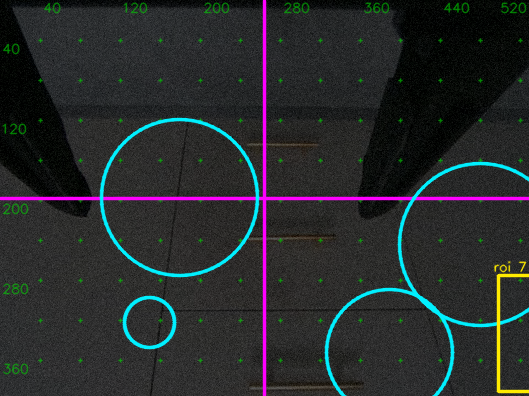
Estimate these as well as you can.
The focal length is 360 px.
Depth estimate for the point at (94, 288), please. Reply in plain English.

Roughly 601 mm from the viewpoint.

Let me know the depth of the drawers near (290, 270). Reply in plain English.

That's 627 mm.

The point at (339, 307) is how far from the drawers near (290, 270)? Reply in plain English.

Around 102 mm, point to point.

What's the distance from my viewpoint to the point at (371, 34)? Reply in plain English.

Estimated at 795 mm.

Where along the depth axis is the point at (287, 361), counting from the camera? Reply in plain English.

530 mm.

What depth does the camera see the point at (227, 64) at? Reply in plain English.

It's roughly 827 mm from the lens.

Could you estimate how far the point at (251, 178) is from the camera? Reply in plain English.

757 mm or so.

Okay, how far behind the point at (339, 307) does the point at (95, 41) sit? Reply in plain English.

About 192 mm further away.

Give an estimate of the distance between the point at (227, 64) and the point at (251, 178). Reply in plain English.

I'd say 285 mm.

